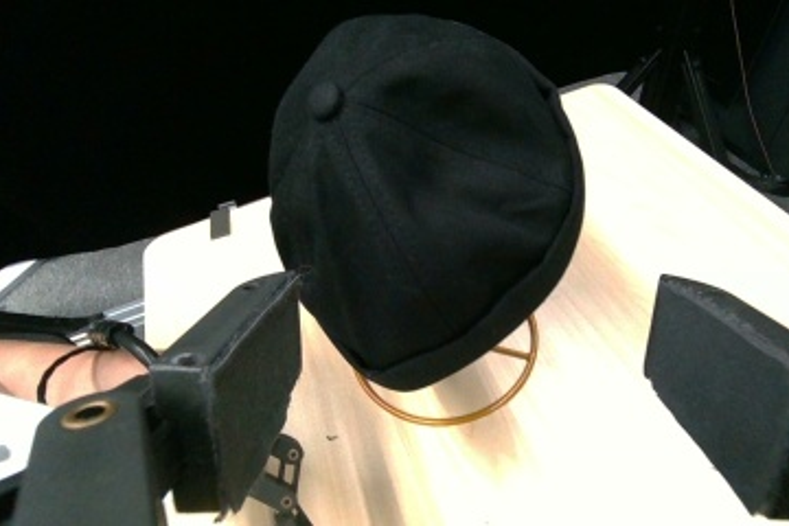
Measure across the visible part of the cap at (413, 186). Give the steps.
Actual size ≈ 15.9 cm
Edge pixels: (299, 73), (535, 308)
Size in pixels = √((535 − 299)² + (308 − 73)²) = 333 px
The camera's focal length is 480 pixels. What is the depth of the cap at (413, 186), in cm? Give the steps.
Depth = focal length × actual size / size in pixels = 480 × 15.9 / 333 = 22.9 cm
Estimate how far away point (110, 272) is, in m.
1.35
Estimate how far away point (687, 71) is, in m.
1.36
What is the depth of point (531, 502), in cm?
31.8
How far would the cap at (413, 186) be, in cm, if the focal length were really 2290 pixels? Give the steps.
Depth = focal length × actual size / size in pixels = 2290 × 15.9 / 333 = 109.3 cm
